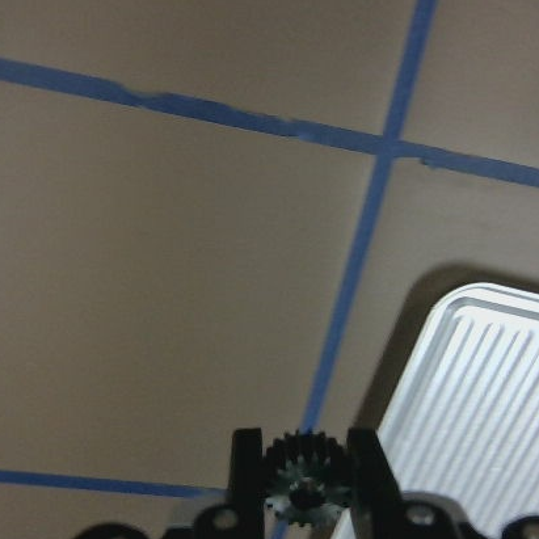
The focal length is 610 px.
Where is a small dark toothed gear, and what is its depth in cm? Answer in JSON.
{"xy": [307, 471], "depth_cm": 13.2}
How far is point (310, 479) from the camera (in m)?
0.131
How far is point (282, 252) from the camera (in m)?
0.336
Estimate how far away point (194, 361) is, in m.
0.358
